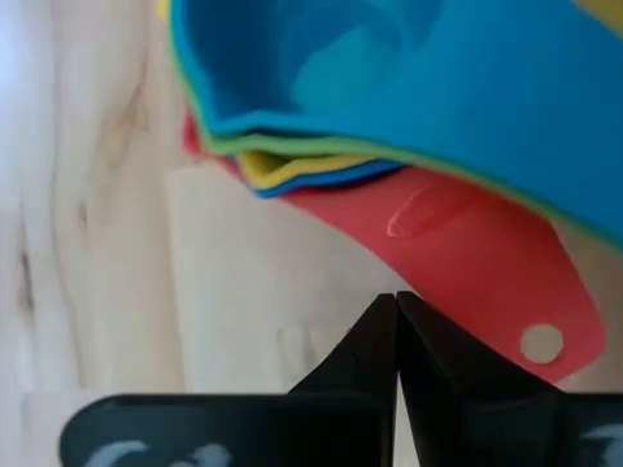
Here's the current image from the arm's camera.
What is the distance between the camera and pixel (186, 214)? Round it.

18 centimeters

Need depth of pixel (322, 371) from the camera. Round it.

7 centimeters

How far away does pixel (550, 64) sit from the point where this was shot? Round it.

7 centimeters

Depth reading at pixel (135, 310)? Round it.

18 centimeters

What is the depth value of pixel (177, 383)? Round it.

17 centimeters

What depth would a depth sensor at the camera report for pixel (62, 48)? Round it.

21 centimeters

